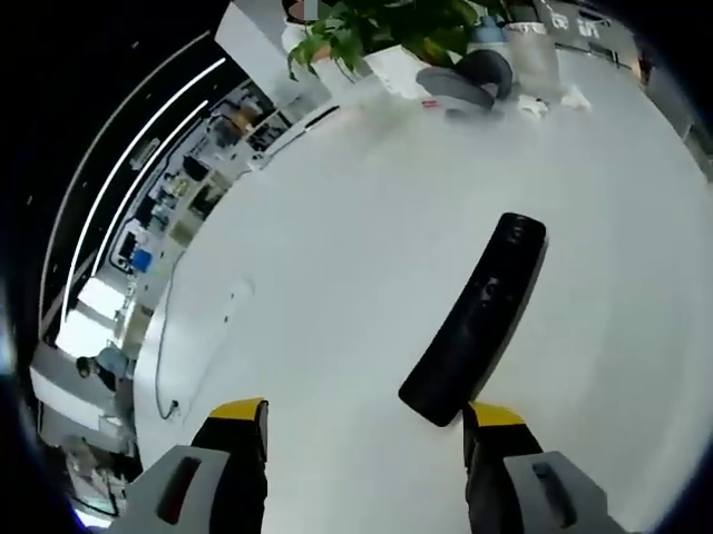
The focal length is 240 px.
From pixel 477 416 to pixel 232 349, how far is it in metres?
0.278

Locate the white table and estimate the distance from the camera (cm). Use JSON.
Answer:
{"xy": [335, 277], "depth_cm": 22.2}

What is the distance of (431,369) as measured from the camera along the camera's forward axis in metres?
0.134

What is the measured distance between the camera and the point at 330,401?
165 mm

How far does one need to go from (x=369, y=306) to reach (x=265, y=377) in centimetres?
12.9

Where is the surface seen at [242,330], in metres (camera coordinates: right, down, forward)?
(-0.155, 0.060, 0.257)

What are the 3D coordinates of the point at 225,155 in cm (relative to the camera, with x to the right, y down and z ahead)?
(-141.9, -127.3, 177.9)

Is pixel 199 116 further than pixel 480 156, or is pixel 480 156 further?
pixel 199 116

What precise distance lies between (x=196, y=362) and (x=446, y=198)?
0.414 m

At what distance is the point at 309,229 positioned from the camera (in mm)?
280

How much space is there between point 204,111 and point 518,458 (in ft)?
13.543

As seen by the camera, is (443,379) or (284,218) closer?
(443,379)

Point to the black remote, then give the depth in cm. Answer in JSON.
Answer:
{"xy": [476, 319], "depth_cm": 13.4}

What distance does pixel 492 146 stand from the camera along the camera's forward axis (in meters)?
0.206

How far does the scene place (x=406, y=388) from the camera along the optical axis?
137mm

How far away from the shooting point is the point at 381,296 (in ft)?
0.618

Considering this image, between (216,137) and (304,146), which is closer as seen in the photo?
(304,146)

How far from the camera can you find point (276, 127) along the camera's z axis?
86.15 inches

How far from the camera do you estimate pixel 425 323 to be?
16.1 cm
